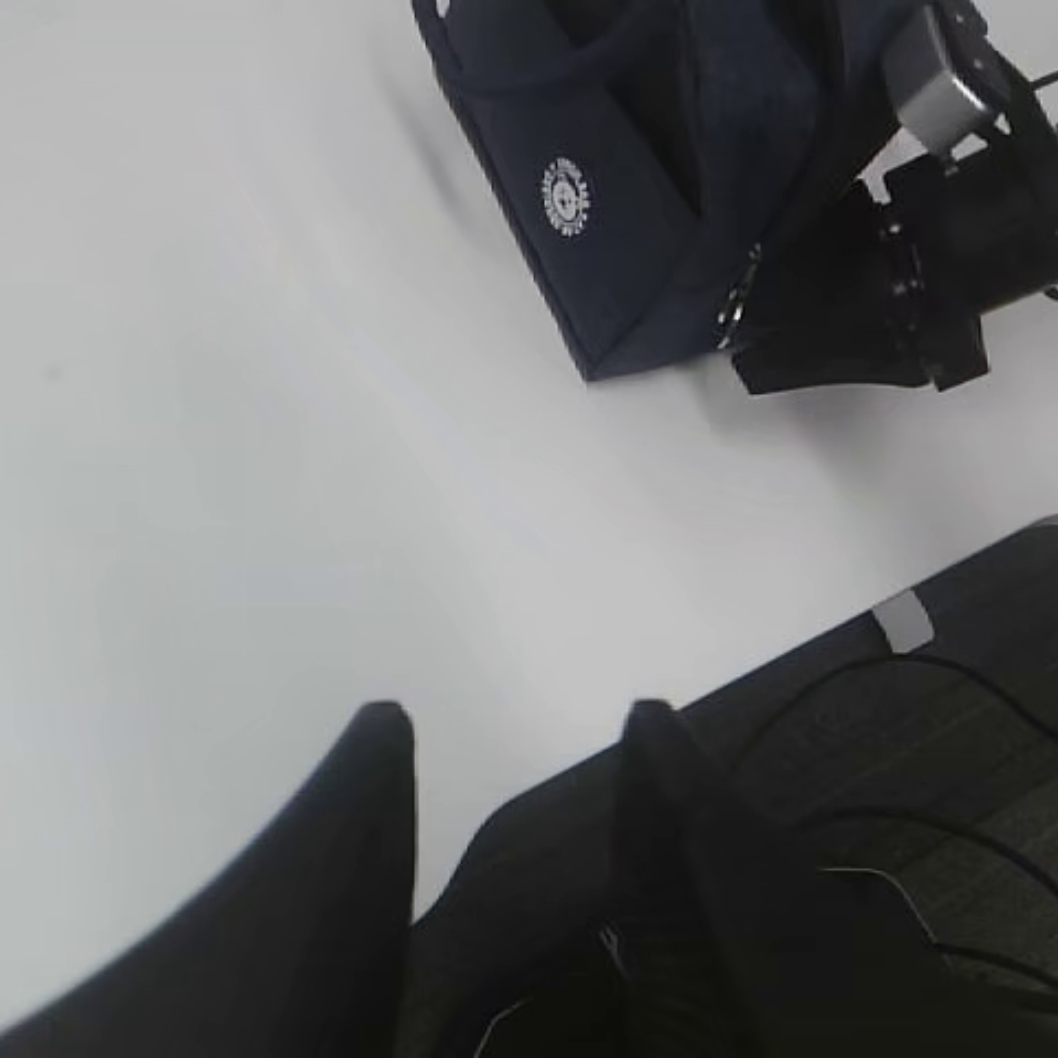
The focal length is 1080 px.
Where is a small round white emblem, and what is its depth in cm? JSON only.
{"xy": [565, 192], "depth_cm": 50.0}
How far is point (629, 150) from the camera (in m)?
0.448
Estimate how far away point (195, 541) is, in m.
0.496
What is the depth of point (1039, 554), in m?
1.351
